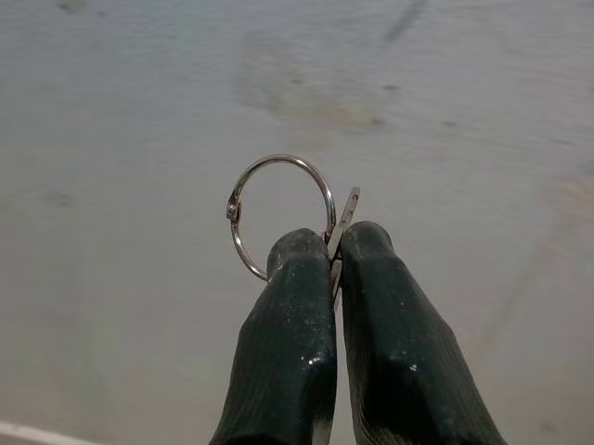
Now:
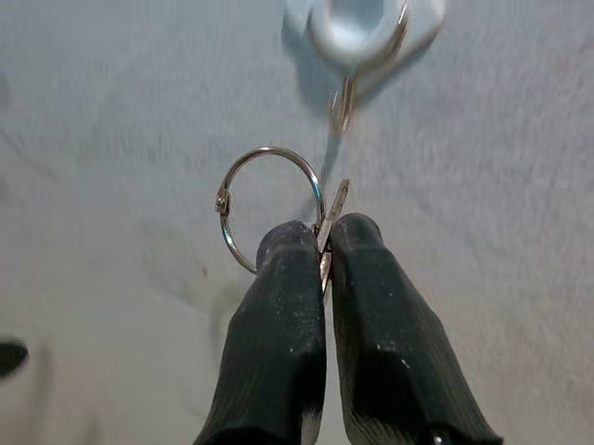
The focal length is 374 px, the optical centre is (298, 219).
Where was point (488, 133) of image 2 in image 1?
out of view
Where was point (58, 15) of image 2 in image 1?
out of view
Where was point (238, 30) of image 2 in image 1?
out of view
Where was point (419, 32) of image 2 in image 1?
out of view
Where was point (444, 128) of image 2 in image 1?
out of view
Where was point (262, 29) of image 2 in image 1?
out of view
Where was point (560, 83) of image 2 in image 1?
out of view
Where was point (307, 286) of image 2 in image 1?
on the gripper
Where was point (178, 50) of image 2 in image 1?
out of view
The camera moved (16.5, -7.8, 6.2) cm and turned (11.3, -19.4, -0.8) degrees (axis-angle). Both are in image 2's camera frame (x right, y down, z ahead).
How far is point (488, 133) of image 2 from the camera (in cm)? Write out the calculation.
Match in image 1: out of view, so can't triangulate
Depth ≈ 12.3 cm
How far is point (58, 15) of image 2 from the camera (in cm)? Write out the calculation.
Match in image 1: out of view, so can't triangulate
Depth ≈ 17.8 cm
